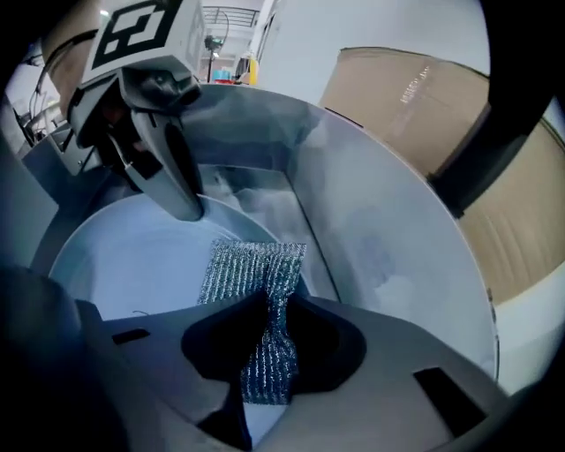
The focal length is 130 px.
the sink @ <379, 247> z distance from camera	0.090 meters
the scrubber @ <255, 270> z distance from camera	0.112 meters
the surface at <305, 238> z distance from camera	0.171 meters
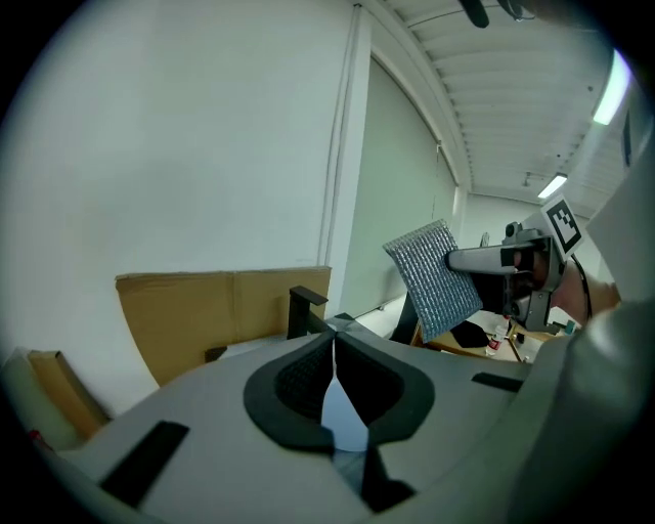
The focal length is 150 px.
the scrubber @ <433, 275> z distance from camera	0.172 meters
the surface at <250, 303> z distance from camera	0.382 meters
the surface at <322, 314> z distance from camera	0.566 meters
